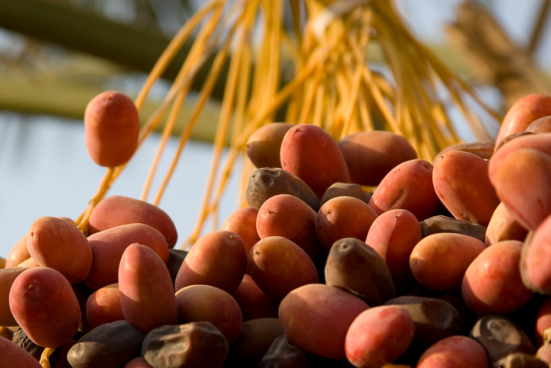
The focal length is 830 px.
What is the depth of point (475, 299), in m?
0.331
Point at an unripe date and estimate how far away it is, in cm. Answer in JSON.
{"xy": [146, 289], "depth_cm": 33.8}
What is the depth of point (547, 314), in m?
0.321
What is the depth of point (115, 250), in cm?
38.7
